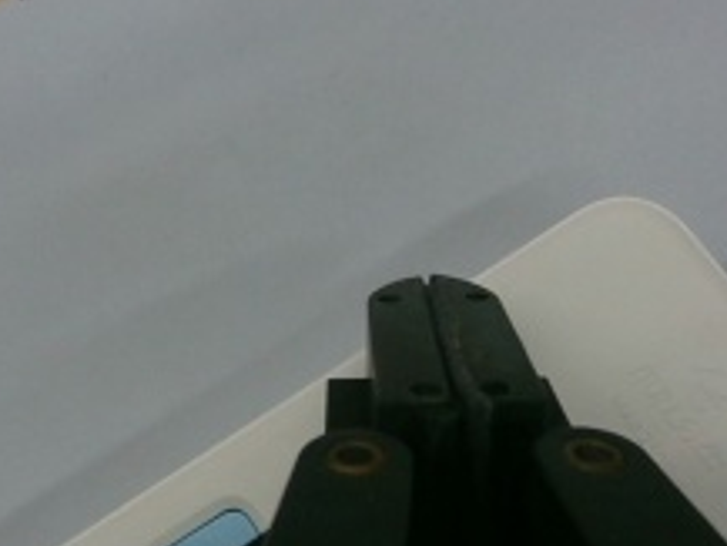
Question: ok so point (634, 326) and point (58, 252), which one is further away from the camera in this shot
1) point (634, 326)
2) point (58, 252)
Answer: 2

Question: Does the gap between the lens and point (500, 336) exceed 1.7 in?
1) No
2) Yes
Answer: 2

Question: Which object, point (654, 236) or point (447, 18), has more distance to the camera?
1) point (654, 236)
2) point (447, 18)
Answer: 2

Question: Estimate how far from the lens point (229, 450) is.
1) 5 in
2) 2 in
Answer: 1

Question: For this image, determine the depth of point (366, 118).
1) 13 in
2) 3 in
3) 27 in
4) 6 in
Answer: 4

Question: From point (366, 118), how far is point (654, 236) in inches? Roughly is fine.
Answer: 3 in

